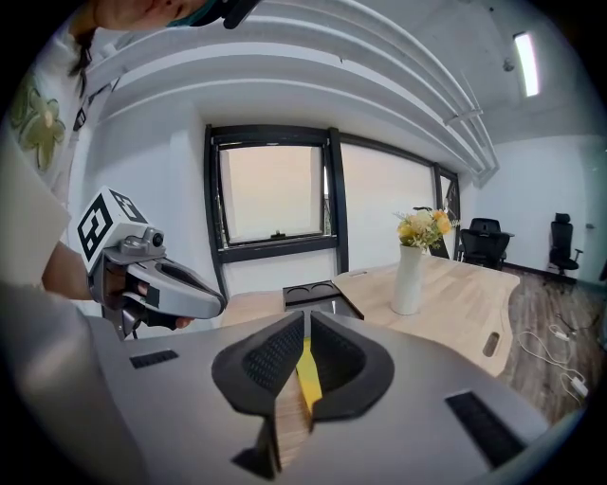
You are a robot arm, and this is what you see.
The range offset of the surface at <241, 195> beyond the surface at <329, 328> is 950 mm.
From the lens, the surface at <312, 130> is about 946 mm away.
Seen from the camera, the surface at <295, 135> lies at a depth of 916 mm.
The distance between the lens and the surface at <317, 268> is 1152 mm.
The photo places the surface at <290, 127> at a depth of 896 mm.
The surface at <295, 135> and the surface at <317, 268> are 1048 mm apart.
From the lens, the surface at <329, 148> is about 1008 mm away.
